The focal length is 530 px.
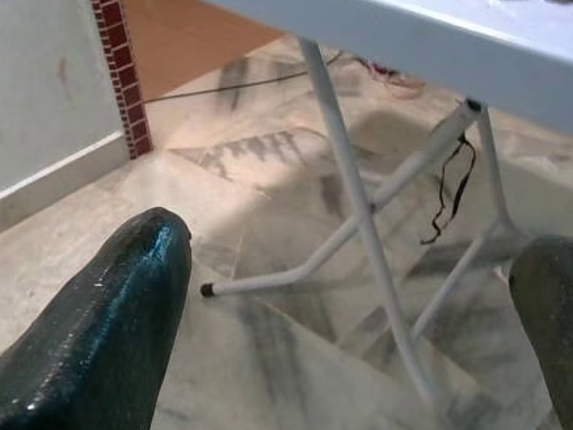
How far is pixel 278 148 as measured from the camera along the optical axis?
1.441 meters

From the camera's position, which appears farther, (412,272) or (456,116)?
(412,272)

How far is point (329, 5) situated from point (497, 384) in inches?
31.67

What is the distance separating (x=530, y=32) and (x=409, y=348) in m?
0.629

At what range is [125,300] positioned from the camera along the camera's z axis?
7.3 centimetres

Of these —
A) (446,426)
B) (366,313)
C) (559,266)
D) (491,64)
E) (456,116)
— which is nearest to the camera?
(559,266)

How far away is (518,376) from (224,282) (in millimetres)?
575

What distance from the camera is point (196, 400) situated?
91.7 cm

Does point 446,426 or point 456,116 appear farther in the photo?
point 446,426

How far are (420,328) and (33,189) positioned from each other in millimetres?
907

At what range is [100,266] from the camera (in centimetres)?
7.9

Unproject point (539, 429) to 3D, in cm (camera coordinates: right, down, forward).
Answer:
(42.6, 36.1, 86.7)

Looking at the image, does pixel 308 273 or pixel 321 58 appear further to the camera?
pixel 308 273

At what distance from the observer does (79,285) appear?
2.93 inches

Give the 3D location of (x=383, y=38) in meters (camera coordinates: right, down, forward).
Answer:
(0.060, -0.109, 0.331)

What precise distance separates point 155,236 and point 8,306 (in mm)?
1127

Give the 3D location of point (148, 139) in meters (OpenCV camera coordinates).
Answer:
(-0.357, -0.195, 1.407)

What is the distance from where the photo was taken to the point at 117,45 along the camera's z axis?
1.223 m

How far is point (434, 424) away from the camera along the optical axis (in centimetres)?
87.4

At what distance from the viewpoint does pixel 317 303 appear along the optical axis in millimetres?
1056

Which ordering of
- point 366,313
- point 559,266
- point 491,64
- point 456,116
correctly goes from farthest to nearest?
point 366,313 → point 456,116 → point 491,64 → point 559,266

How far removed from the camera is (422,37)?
313 mm

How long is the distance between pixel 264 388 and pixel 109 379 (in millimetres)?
909
